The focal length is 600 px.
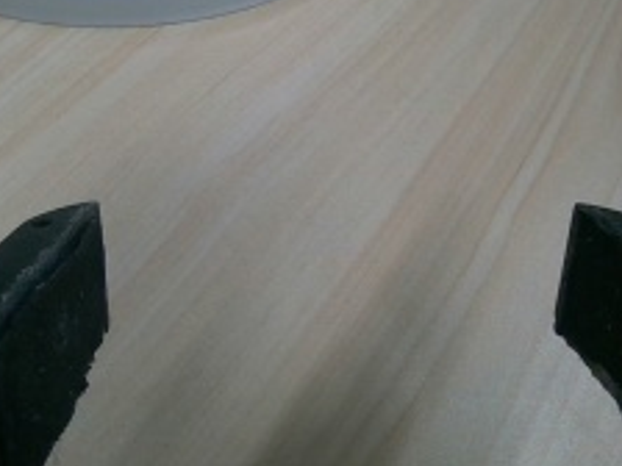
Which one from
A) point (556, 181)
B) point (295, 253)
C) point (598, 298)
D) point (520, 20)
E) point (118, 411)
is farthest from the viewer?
point (520, 20)

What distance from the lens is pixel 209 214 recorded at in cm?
14.6

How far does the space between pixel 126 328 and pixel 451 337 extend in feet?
0.242

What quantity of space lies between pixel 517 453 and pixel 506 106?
0.094 meters

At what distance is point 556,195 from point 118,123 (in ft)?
0.387

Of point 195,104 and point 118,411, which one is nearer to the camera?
point 118,411

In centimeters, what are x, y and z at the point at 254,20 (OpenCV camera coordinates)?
(-1.7, -6.3, 17.5)

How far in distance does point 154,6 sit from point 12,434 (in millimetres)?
130

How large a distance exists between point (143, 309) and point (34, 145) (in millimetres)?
52

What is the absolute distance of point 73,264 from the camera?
0.080 meters

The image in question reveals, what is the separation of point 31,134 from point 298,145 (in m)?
0.068

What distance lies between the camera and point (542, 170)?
0.167m

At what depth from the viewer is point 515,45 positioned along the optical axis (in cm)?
18.6

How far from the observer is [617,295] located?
84 millimetres

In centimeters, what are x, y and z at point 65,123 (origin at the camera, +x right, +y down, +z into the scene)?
(-6.3, -2.8, 15.1)

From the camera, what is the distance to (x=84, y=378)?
0.085 meters

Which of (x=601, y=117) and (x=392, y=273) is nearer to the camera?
(x=392, y=273)

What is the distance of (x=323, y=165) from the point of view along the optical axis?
15.7cm

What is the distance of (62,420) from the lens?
0.078 meters

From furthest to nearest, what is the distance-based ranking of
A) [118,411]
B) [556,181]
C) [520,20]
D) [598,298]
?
[520,20]
[556,181]
[118,411]
[598,298]

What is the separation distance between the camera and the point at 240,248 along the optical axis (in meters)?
0.144

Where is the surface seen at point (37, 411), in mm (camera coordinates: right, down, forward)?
(-33, 21, 72)
